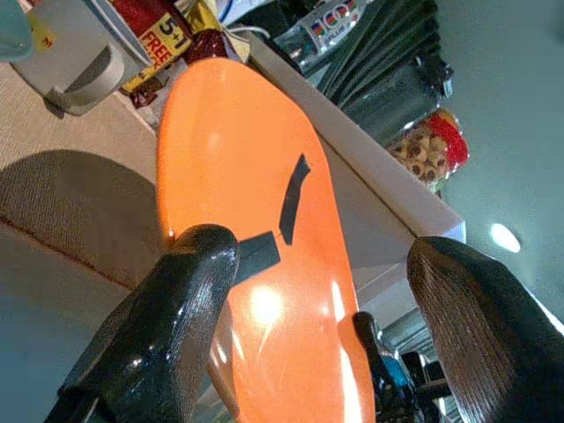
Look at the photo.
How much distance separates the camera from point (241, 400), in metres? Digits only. 0.119
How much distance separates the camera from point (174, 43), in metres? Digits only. 0.472
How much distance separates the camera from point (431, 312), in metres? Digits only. 0.090
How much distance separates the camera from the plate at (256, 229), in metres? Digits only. 0.181
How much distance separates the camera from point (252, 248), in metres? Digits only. 0.171
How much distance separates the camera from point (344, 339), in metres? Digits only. 0.264
